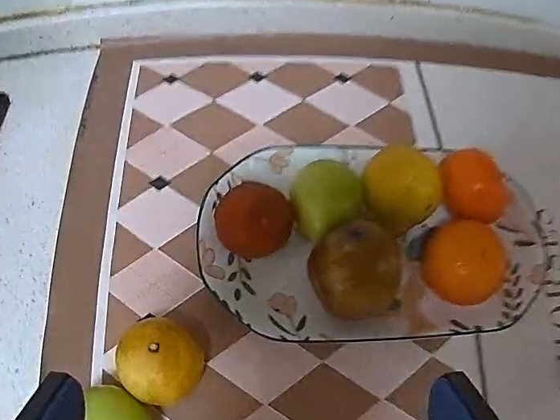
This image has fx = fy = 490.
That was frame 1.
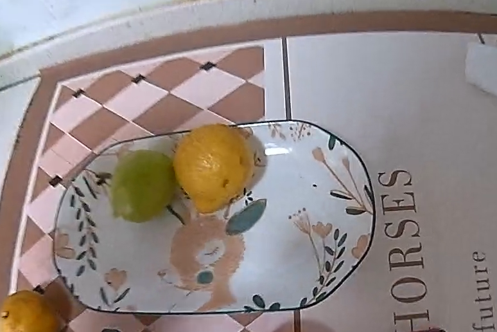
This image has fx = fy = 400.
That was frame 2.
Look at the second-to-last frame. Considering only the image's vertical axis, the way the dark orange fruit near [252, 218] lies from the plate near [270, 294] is up.
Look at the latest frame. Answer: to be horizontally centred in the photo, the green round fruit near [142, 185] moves right.
